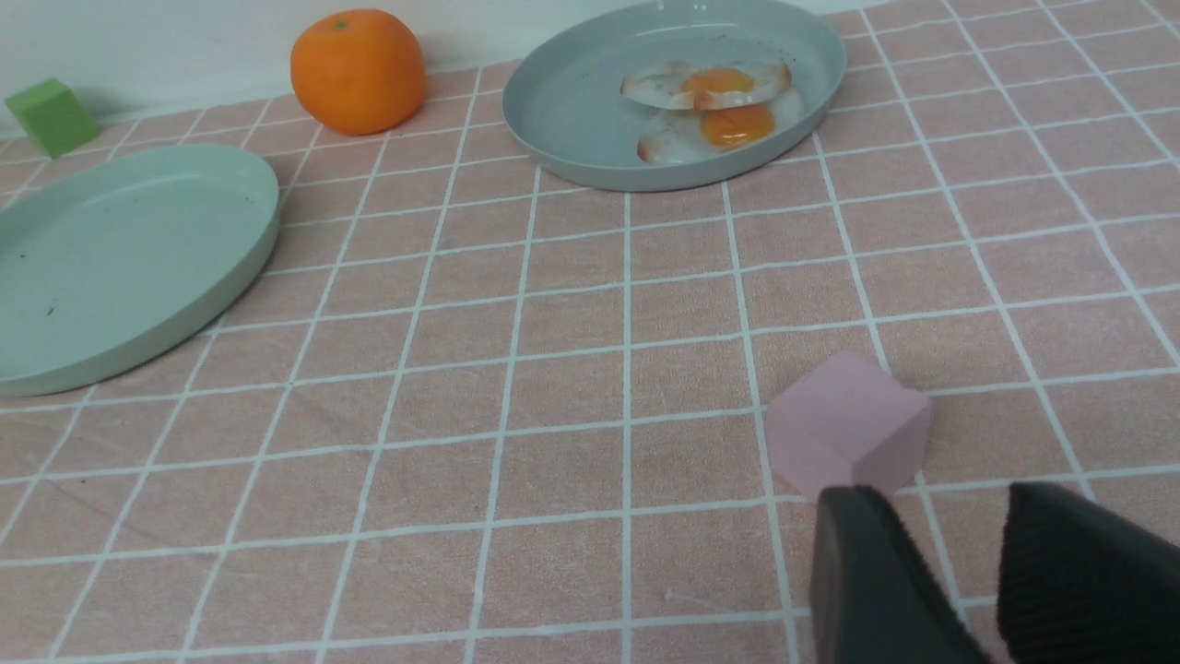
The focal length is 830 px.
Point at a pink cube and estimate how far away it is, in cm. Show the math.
Location: (845, 418)
Opposite edges: (782, 393), (913, 475)
Apparent size = sqrt((913 - 782)**2 + (475 - 393)**2) = 155 px
Real size ~ 5.1 cm
Distance = focal length * real size / apparent size = 830 * 5.1 / 155 = 27.3 cm
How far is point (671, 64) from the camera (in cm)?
47.5
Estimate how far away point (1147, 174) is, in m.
0.361
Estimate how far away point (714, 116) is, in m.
0.432
